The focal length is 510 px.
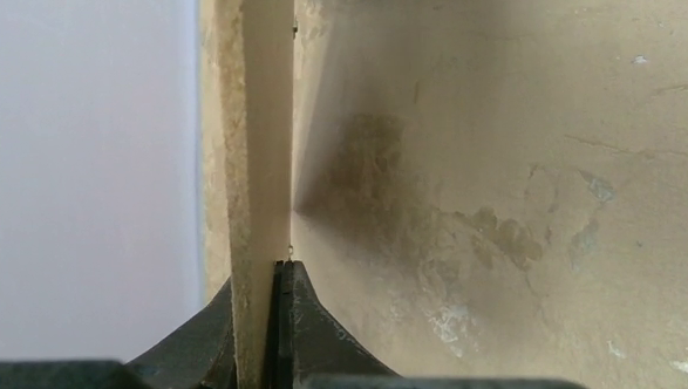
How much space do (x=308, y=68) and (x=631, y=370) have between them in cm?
37.1

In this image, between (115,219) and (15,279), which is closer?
(15,279)

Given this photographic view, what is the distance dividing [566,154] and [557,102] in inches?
1.47

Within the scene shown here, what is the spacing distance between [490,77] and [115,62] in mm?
422

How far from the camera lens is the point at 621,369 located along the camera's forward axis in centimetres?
35.0

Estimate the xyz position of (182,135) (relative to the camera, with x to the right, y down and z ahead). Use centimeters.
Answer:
(-21.2, -7.7, 64.0)

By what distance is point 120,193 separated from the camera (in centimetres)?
57.9

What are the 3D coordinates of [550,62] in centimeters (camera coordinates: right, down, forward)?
(14.5, -9.4, 37.0)

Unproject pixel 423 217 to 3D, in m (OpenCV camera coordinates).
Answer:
(0.066, 0.019, 0.438)

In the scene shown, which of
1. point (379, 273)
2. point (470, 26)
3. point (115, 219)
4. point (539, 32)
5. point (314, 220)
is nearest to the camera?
point (539, 32)

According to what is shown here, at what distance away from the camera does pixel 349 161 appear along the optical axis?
1.590 feet

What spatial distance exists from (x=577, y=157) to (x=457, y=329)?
0.164 meters

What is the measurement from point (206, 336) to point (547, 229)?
0.334 meters

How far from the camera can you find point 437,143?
16.80 inches

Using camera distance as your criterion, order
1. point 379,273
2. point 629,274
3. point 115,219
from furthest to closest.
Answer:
point 115,219 > point 379,273 > point 629,274

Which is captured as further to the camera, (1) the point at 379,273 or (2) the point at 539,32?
(1) the point at 379,273

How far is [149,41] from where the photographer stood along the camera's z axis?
1.968 feet

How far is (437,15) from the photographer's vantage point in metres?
0.422

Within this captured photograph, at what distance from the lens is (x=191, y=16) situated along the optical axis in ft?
2.110

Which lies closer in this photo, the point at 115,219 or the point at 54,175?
the point at 54,175

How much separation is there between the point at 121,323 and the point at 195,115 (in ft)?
0.914

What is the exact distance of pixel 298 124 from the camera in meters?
0.524

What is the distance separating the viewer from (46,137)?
1.677 ft
